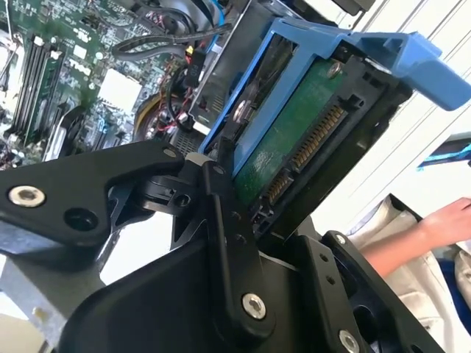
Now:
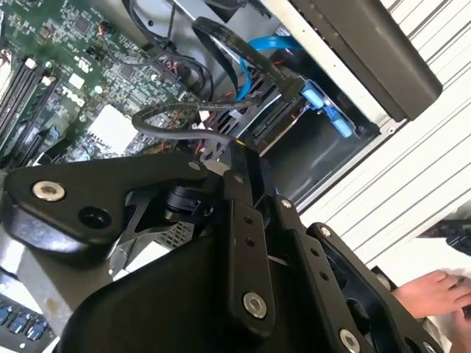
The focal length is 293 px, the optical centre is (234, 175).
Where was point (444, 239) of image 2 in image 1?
[466, 162]
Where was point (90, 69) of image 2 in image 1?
[88, 38]
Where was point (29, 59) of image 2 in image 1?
[36, 37]
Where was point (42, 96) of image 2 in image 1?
[54, 71]
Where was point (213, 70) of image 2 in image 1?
[197, 19]
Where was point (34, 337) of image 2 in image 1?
hidden
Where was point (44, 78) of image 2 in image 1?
[52, 52]
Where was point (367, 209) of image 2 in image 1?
hidden
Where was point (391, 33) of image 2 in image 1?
out of view
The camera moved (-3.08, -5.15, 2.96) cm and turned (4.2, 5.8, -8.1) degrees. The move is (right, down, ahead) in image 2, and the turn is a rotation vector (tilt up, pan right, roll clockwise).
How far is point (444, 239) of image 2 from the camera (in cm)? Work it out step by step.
Match in image 1: (466, 162)
Lens distortion: small
With the camera's turn undone = (466, 162) rotated by (-4.2, -5.8, 8.1) degrees = (420, 212)
Disparity in y = 212 - 239 = -27 px
Pixels from centre = 212 - 175 = 37 px
Depth = (focal length * move down - pixels from centre * move ahead) / disparity = (293 * (-5.15) - 37 * 2.96) / (-27) = (-1508.95 - 109.52) / (-27) = -1618.47 / (-27) = 59.9 cm
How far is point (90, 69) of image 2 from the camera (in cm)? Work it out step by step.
Match in image 1: (88, 38)
Lens distortion: small
With the camera's turn undone = (88, 38) rotated by (-4.2, -5.8, 8.1) degrees = (75, 35)
Disparity in y = 35 - 69 = -34 px
Pixels from centre = 35 - 175 = -140 px
Depth = (focal length * move down - pixels from centre * move ahead) / disparity = (293 * (-5.15) - (-140) * 2.96) / (-34) = (-1508.95 - (-414.4)) / (-34) = -1094.55 / (-34) = 32.2 cm
